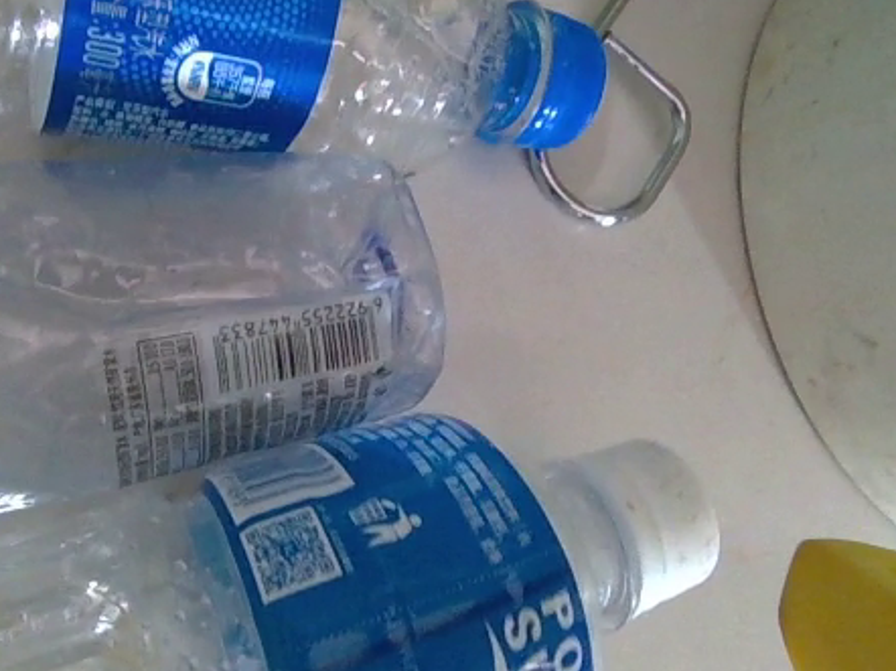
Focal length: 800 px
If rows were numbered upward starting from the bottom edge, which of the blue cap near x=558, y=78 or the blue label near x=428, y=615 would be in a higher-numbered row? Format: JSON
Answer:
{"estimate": "the blue cap"}
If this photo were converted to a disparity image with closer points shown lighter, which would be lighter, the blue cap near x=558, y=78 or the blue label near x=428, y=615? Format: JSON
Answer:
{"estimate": "the blue label"}
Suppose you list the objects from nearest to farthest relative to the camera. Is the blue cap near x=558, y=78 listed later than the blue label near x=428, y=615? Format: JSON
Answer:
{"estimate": "yes"}
